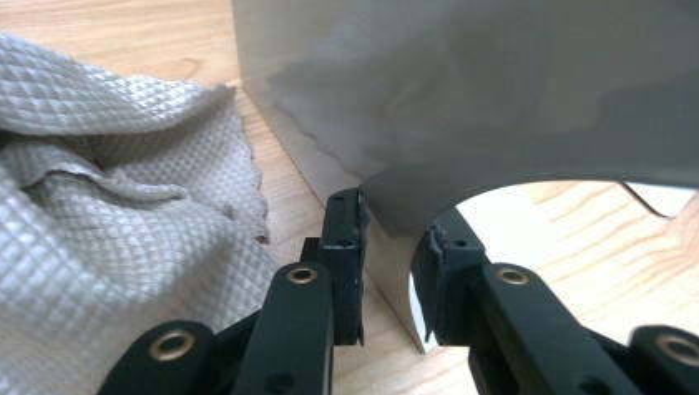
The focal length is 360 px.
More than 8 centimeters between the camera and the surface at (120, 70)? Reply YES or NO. YES.
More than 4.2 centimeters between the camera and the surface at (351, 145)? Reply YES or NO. YES.
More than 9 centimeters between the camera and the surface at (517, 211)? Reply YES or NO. YES.
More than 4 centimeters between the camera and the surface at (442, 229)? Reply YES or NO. YES.
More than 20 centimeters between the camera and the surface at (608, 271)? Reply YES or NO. NO.
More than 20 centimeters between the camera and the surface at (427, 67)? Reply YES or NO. NO.
